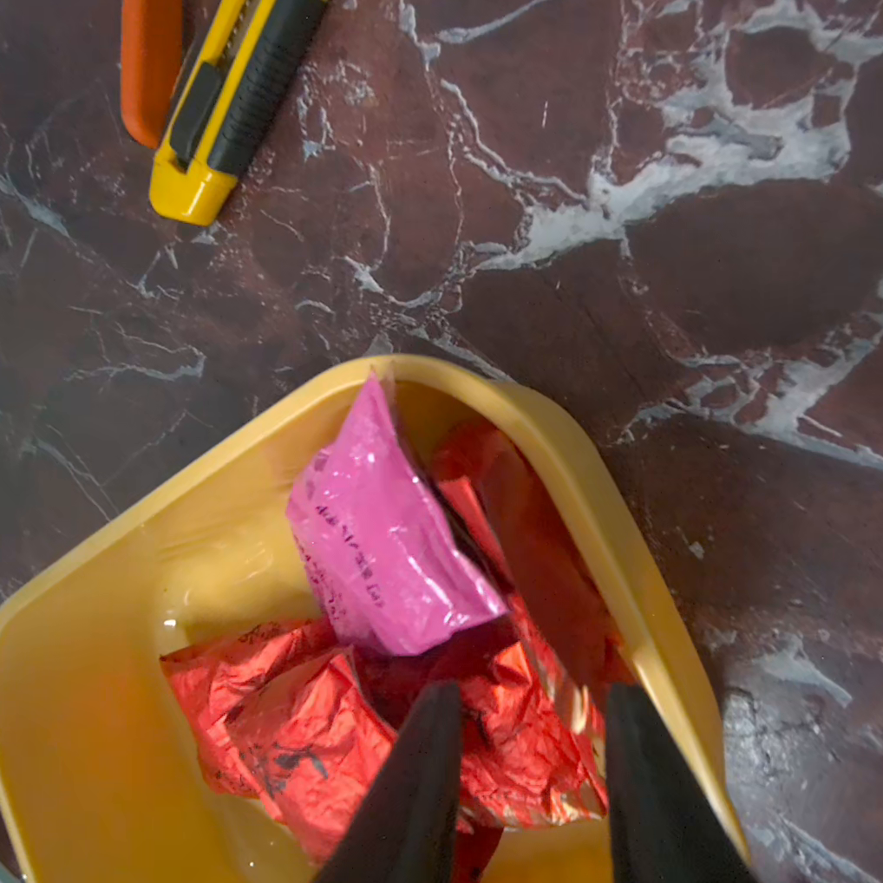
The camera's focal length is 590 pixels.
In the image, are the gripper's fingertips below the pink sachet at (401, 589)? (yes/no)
Yes

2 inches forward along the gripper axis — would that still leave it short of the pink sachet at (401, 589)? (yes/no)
No

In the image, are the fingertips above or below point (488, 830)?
Above

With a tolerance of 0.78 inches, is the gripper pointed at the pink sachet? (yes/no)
No

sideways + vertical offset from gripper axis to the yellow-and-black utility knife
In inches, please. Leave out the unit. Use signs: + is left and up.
(+4.1, +3.4)

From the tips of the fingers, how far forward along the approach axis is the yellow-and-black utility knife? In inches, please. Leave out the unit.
6.5

